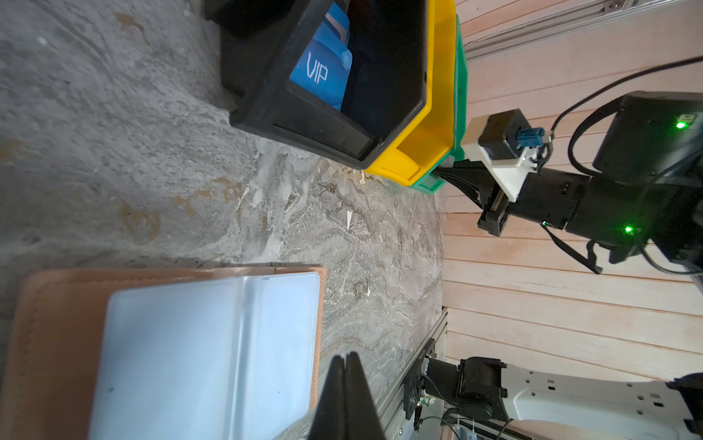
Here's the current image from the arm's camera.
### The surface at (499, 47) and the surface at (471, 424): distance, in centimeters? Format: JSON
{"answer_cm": 99.1}

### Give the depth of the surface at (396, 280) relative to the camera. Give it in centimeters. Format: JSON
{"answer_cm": 36.9}

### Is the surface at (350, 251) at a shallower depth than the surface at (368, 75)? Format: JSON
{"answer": false}

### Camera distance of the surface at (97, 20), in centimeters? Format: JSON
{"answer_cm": 9.1}

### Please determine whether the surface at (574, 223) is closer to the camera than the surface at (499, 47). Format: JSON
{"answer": true}

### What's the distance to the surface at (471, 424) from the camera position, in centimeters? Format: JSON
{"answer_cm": 71.1}

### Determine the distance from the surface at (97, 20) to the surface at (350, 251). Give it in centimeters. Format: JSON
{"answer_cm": 21.1}

